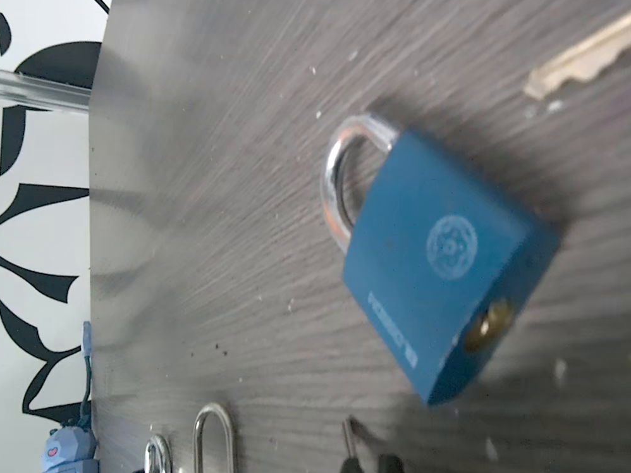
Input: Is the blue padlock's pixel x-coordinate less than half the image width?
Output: no
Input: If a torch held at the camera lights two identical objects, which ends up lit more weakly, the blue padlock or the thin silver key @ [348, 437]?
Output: the thin silver key
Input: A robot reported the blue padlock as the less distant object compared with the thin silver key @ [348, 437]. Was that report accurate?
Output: yes
